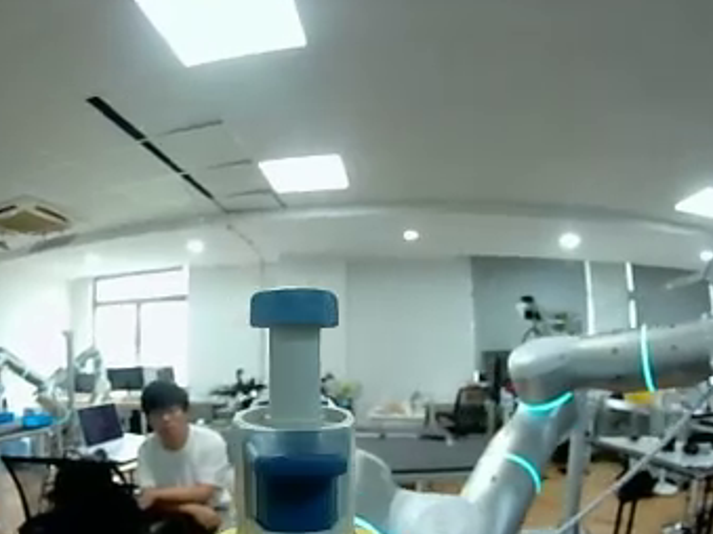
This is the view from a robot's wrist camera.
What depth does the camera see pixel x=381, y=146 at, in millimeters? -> 3050 mm, roughly.
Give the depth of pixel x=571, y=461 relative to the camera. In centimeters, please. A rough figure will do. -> I'd say 218 cm.
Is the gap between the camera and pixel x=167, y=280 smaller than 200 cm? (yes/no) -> no
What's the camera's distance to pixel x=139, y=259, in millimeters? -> Close to 5090 mm.
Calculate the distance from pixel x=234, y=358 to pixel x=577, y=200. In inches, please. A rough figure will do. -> I get 171 in.
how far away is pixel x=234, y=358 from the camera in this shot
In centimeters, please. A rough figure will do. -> It's about 538 cm away.
